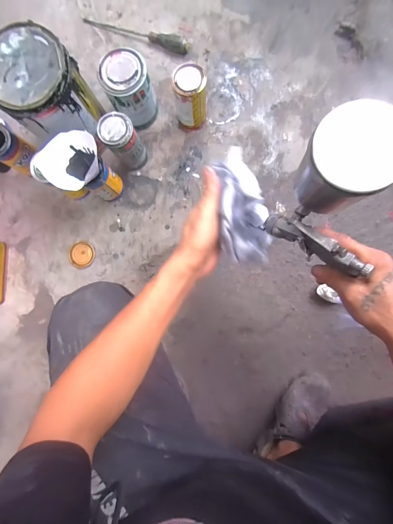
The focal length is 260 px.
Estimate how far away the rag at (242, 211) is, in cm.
37.4
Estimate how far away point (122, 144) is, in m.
0.578
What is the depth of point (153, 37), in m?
0.670
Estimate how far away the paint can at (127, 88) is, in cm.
61.8
